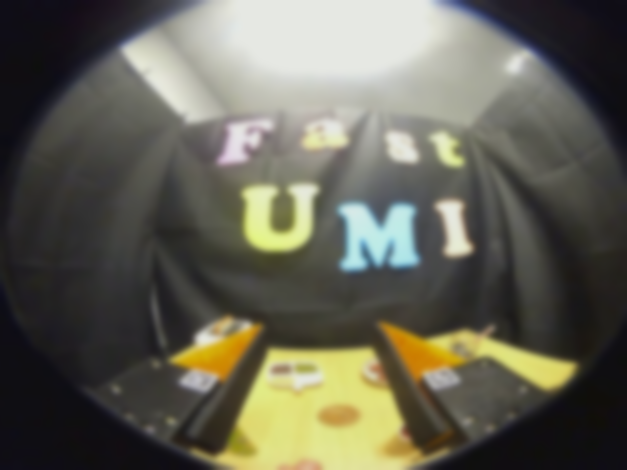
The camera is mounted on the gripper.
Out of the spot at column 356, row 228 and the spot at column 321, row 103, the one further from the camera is the spot at column 321, row 103.
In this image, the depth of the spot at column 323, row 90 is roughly 146 centimetres.
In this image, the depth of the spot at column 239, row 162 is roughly 92 centimetres.
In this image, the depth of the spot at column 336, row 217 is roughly 86 centimetres.
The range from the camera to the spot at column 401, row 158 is 93 centimetres.
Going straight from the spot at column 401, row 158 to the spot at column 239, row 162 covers 78 centimetres.
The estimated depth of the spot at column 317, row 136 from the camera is 96 centimetres.
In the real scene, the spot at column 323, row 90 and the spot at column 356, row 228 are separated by 154 centimetres, point to point.
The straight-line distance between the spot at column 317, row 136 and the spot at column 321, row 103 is 105 centimetres.
